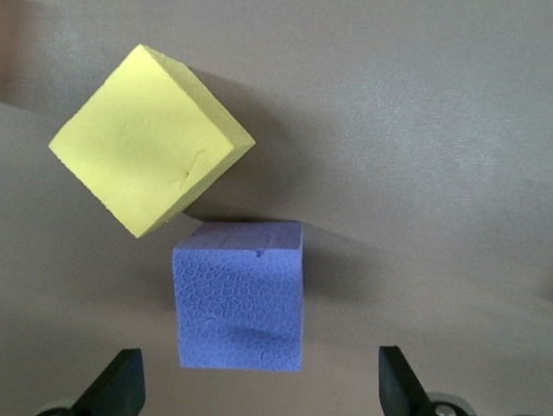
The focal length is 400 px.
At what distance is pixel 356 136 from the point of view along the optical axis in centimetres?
22.4

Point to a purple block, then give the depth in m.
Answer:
(237,294), 0.183 m

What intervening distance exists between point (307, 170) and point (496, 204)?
0.360 feet

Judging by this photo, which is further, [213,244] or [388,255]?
[388,255]

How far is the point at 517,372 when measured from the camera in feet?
0.79

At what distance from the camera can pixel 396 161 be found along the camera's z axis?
0.735 ft

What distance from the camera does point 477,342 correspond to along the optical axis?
23.9 cm

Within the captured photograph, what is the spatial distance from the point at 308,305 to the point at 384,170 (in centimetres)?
9.3

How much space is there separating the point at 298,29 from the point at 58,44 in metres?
0.14

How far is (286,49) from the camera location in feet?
0.72

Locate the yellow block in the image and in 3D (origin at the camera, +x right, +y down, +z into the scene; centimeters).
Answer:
(152,140), at (-5.4, -2.9, 17.5)

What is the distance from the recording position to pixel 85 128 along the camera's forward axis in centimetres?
17.7

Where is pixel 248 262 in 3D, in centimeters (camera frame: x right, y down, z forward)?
(-1.3, 2.4, 17.9)

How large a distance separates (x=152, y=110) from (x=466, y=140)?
0.17 m

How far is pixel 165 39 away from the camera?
0.22m

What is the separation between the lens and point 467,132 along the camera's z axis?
0.22m

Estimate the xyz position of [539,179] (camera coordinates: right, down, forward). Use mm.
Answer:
(147, -16, 218)

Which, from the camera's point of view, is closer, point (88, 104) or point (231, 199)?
point (88, 104)
